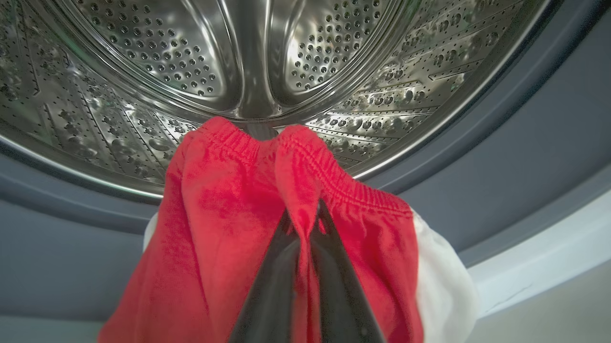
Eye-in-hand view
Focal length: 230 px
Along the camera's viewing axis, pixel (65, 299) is 0.095 meters out.
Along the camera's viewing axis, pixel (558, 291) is 0.146 meters out.
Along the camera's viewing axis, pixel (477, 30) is 0.255 meters out.
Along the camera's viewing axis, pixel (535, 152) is 0.105 meters out.
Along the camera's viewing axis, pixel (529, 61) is 0.121 meters out.
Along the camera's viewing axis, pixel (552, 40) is 0.110 meters out.
